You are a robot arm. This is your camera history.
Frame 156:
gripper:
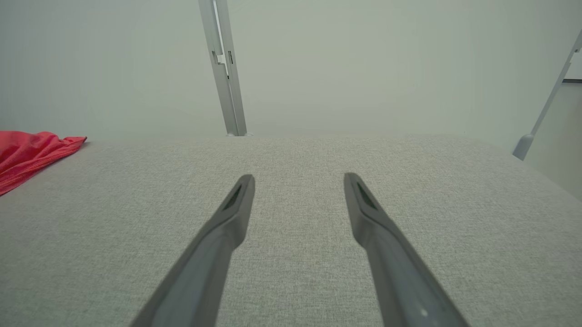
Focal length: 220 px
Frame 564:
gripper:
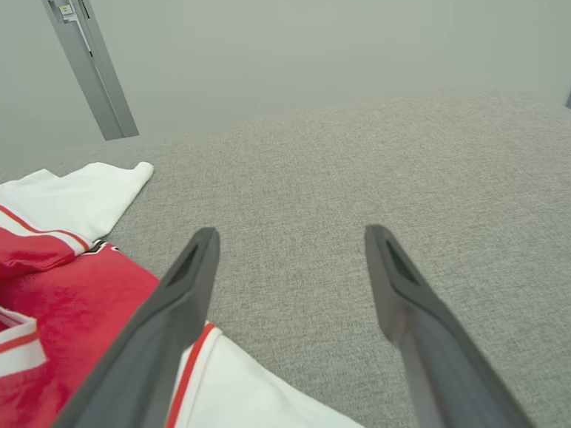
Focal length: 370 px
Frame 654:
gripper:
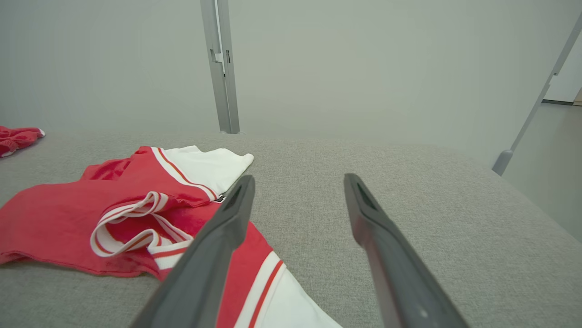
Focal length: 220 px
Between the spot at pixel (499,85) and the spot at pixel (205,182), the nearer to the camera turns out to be the spot at pixel (205,182).
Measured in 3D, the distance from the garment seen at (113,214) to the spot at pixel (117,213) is 0.4 cm.
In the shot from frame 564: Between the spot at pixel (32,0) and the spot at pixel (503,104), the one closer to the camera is the spot at pixel (503,104).
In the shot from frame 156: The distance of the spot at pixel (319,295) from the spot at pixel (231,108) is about 67.7 cm.
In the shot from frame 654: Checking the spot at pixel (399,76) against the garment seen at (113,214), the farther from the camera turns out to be the spot at pixel (399,76).
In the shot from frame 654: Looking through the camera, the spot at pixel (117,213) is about 18.6 cm away.
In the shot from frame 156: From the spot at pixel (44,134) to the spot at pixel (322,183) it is 55.8 cm.
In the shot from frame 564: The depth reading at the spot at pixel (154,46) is 65.6 cm.
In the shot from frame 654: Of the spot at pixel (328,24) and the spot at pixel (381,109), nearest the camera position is the spot at pixel (328,24).
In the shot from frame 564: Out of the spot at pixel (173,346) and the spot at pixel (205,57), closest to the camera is the spot at pixel (173,346).
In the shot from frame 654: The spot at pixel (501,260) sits 23.0 cm from the camera.
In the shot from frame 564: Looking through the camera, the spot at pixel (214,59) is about 68.0 cm away.
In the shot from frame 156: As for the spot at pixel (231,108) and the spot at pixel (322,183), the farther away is the spot at pixel (231,108).
